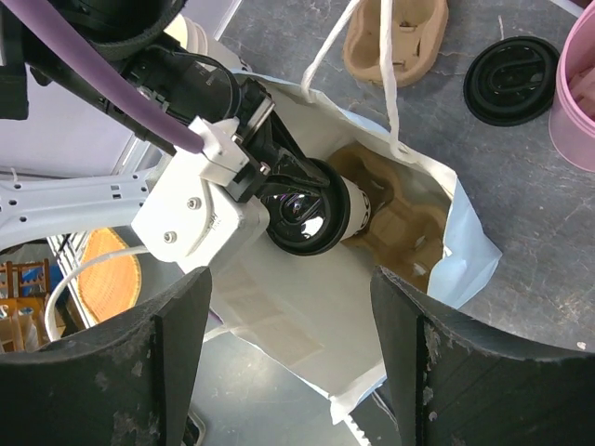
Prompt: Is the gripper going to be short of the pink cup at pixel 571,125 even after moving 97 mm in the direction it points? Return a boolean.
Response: True

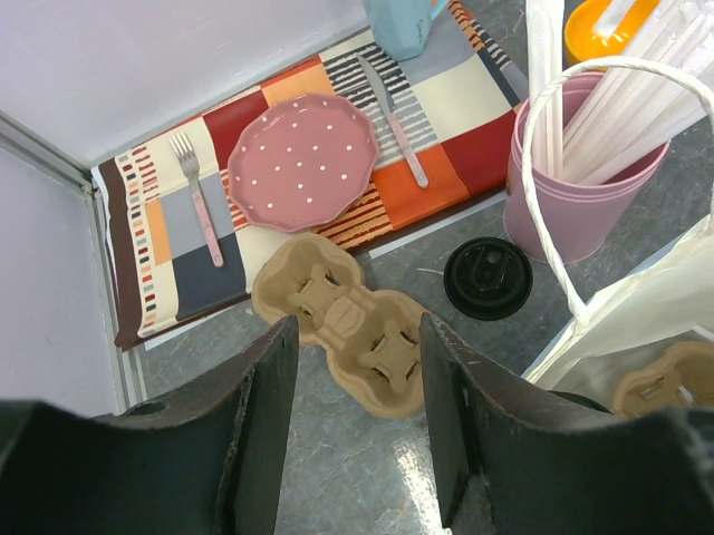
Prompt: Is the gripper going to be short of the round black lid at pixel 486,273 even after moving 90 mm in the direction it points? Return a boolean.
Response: True

